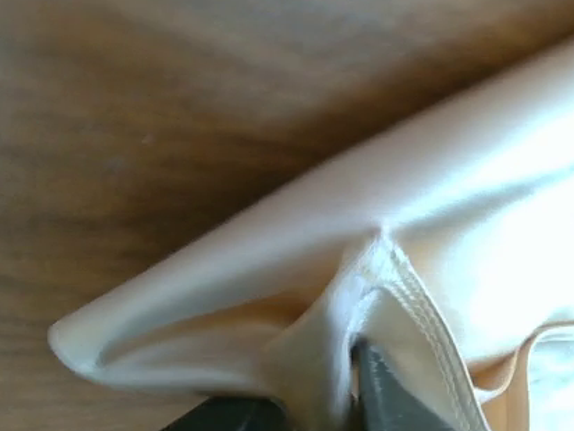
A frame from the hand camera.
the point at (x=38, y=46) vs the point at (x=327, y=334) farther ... The point at (x=327, y=334)
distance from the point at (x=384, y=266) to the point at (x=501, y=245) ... 4.1 cm
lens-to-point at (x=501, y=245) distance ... 14.3 cm
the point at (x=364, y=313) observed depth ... 12.7 cm
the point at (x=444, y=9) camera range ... 11.1 cm
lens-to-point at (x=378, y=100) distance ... 11.8 cm
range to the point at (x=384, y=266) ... 12.4 cm
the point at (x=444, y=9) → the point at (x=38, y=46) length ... 7.5 cm
